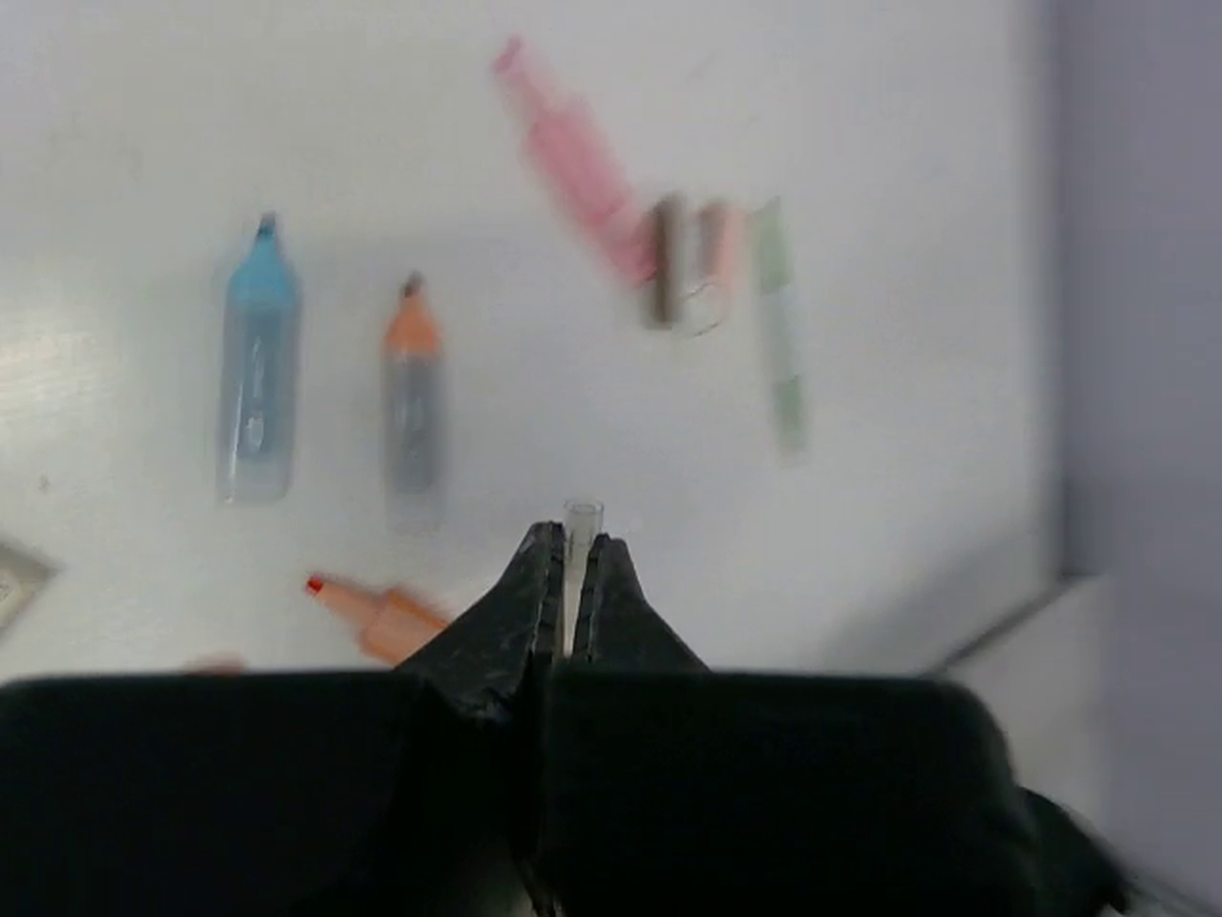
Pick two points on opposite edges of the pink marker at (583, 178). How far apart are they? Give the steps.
Actual size ≈ 12.6 cm
Edges: (510, 42), (639, 283)
Size in the image = √((639 − 510)² + (283 − 42)²) = 273 px
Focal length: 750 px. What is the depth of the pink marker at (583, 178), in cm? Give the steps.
Distance from the camera = focal length × actual size ÷ size in the image = 750 × 12.6 ÷ 273 = 34.6 cm
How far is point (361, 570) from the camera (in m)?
0.32
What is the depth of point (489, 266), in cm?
34.5
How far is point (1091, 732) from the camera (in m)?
0.66
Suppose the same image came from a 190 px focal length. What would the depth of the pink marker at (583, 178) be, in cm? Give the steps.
Distance from the camera = focal length × actual size ÷ size in the image = 190 × 12.6 ÷ 273 = 8.8 cm
